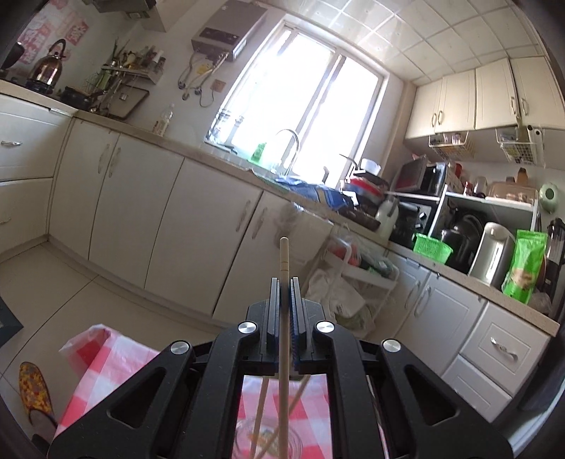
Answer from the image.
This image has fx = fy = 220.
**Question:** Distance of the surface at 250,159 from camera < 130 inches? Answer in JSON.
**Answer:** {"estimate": true}

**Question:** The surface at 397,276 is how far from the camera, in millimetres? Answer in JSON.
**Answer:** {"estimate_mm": 900}

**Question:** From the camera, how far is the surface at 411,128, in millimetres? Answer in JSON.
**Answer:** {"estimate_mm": 1437}

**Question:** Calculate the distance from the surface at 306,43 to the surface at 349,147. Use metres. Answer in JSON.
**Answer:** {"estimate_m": 1.048}

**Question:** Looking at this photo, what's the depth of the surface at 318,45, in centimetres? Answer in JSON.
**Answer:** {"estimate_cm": 139.7}

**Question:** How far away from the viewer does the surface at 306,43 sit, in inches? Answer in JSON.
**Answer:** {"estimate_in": 54.1}

